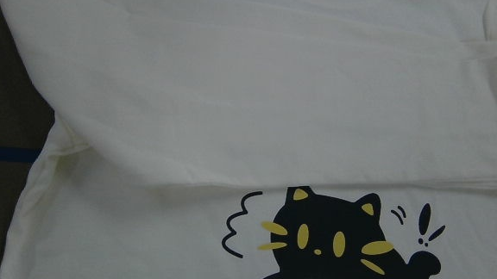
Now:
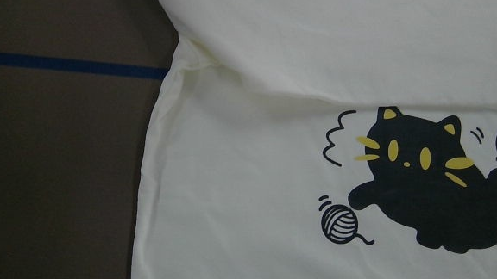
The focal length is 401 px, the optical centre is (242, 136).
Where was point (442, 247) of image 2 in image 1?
out of view
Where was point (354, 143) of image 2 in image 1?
[258, 230]
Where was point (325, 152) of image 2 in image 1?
[225, 242]
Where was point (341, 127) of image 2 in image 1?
[244, 211]
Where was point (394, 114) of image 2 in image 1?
[306, 195]
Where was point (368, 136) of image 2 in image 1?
[275, 221]
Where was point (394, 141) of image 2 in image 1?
[304, 226]
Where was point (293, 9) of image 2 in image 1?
[198, 77]
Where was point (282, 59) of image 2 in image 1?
[180, 136]
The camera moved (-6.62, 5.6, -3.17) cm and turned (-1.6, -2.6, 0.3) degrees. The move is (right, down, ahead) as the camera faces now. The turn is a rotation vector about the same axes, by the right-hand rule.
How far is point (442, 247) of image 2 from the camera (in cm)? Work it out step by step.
In image 1: out of view, so can't triangulate
Depth ≈ 33.0 cm
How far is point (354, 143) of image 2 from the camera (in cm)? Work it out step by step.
In image 1: (258, 230)
Lens distortion: small
With the camera's turn undone = (258, 230) rotated by (1.6, 2.6, -0.3) degrees = (277, 218)
Disparity in x = 277 - 354 = -77 px
Pixels from centre = 277 - 242 = 35 px
Depth = (focal length × move right - pixels from centre × move ahead) / disparity = (401 × (-6.62) - 35 × (-3.17)) / (-77) = (-2654.62 - (-110.95)) / (-77) = -2543.67 / (-77) = 33.0 cm
